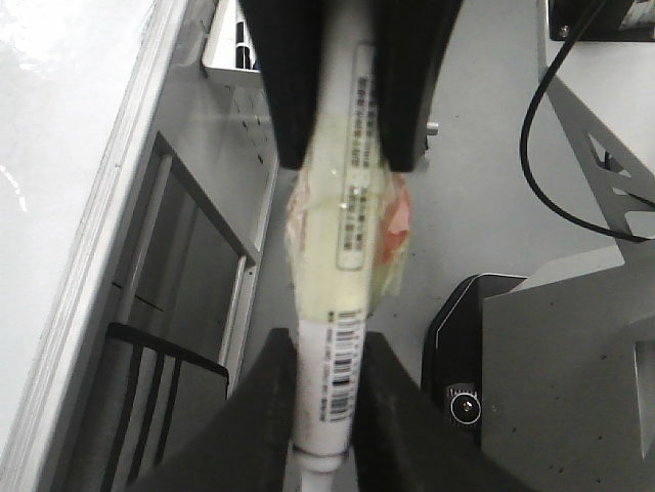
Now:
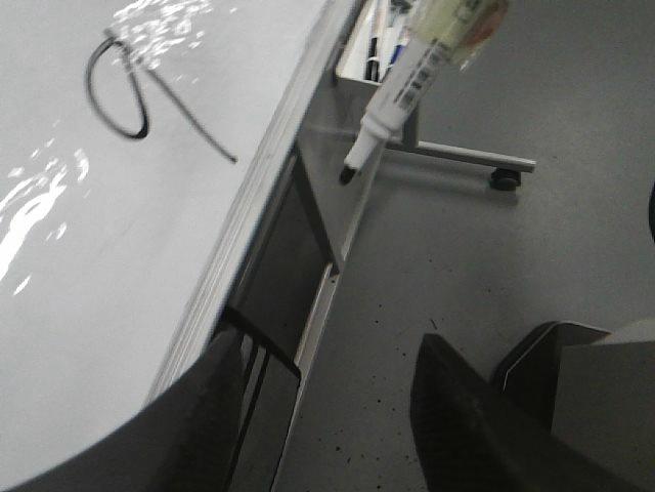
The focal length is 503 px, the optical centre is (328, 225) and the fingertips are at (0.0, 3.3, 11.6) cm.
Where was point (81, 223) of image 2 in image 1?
out of view
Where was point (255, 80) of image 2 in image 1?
[85, 87]
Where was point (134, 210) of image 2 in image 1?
out of view
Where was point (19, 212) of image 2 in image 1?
out of view
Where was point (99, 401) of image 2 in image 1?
out of view
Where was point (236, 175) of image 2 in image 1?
[80, 191]
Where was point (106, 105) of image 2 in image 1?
out of view
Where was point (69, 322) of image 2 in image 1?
out of view
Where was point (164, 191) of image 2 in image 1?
out of view
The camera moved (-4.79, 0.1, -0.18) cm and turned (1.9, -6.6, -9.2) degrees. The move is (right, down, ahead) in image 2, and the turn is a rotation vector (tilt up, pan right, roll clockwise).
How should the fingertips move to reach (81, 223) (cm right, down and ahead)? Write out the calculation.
Match in image 1: out of view, so can't triangulate
Depth by eye ~ 24.9 cm
Right of the camera = (x - centre x) * depth / focal length = (81 - 328) * 24.9 / 503 = -12.2 cm
Down from the camera = (y - centre y) * depth / focal length = (223 - 225) * 24.9 / 503 = -0.1 cm
Offset = (right, down, depth) - fingertips = (-12.2, -0.1, 24.9) - (0.0, 3.3, 11.6) = (-12.2, -3.4, 13.3) cm
Between the fingers? no
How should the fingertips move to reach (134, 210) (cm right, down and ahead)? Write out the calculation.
Match in image 1: out of view, so can't triangulate
Depth by eye ~ 26.6 cm
Right of the camera = (x - centre x) * depth / focal length = (134 - 328) * 26.6 / 503 = -10.3 cm
Down from the camera = (y - centre y) * depth / focal length = (210 - 225) * 26.6 / 503 = -0.8 cm
Offset = (right, down, depth) - fingertips = (-10.3, -0.8, 26.6) - (0.0, 3.3, 11.6) = (-10.3, -4.1, 15.0) cm
Between the fingers? no
